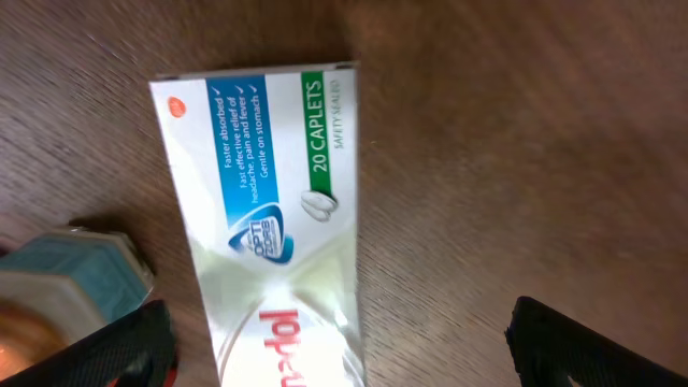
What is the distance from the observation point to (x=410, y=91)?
0.11 m

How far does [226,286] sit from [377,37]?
3.41 inches

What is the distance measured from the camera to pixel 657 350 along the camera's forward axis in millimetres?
155

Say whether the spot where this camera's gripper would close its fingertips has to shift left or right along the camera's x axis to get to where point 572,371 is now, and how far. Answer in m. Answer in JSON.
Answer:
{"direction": "right", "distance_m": 0.048}

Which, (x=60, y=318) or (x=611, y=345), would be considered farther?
(x=60, y=318)

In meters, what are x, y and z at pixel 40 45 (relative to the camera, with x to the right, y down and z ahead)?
(-0.091, -0.044, 0.103)

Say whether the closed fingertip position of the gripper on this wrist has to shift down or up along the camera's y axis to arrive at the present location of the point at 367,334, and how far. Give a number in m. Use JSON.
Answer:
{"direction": "down", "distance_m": 0.025}

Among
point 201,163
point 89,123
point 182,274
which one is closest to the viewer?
point 201,163

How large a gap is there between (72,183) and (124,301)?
4.5 centimetres

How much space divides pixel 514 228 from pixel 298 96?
0.313 ft

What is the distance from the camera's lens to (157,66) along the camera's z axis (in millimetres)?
106

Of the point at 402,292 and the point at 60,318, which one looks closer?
the point at 60,318

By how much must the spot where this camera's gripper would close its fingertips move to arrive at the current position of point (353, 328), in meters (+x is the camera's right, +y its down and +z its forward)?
(0.003, 0.007, 0.012)

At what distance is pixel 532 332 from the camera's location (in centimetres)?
8.5

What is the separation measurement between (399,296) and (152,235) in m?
0.10

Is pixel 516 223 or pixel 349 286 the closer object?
pixel 349 286

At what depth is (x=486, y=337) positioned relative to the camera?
0.15m

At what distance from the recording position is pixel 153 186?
11.9cm

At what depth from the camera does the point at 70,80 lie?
10.6 centimetres

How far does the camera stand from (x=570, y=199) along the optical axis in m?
0.13

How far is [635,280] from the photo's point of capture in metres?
0.14

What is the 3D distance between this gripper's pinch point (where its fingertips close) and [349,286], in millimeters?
10

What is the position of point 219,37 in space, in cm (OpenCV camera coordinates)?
(-3.8, -4.7, 10.4)

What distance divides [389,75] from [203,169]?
63 millimetres

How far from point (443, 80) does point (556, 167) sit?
5.3 centimetres

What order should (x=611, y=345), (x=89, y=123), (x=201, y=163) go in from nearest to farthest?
(x=611, y=345)
(x=201, y=163)
(x=89, y=123)

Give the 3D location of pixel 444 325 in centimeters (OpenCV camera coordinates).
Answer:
(4.1, 5.4, 14.5)
